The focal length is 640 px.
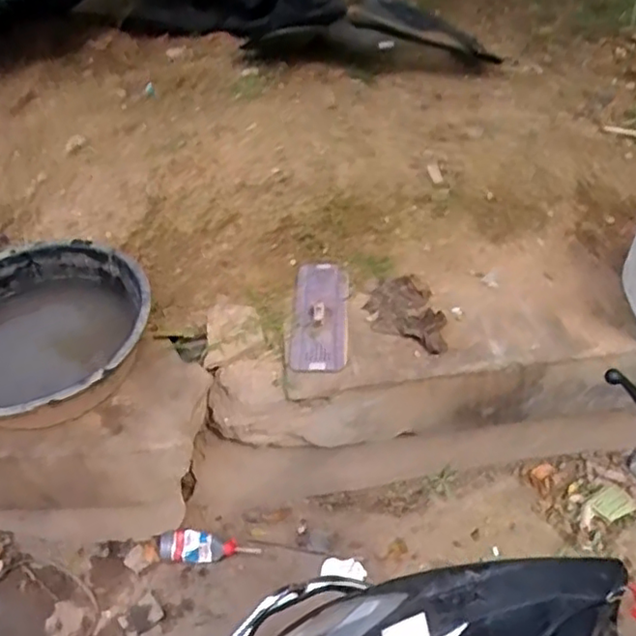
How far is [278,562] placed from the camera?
1.52 m

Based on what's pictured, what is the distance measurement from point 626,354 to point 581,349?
95mm

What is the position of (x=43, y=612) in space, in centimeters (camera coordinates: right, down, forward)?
(-62.0, 66.6, 143.6)

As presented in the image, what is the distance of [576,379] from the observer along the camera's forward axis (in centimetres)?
136.6

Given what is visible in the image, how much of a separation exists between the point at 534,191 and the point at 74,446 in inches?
47.98

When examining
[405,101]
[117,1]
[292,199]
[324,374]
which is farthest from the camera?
[117,1]

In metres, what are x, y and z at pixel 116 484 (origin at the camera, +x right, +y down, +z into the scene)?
(-0.399, 0.330, 1.256)

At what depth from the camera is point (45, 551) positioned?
4.920 ft

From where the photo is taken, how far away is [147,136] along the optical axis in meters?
1.67

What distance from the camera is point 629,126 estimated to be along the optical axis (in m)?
1.64

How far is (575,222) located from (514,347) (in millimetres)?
414

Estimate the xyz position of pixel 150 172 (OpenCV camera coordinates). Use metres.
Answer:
(-0.409, -0.355, 1.549)

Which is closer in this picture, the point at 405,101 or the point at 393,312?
the point at 393,312

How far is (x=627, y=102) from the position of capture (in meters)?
1.75

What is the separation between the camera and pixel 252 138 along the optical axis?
5.509ft

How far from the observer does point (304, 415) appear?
52.55 inches

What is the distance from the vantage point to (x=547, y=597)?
1.973ft

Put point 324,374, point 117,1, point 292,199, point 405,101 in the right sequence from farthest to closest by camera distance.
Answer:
point 117,1, point 405,101, point 292,199, point 324,374

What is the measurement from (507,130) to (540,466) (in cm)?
87.1

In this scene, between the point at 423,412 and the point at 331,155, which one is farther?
the point at 331,155

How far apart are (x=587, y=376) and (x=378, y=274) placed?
0.52 meters

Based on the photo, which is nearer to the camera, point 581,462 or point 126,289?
point 126,289

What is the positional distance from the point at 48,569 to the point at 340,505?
710 mm
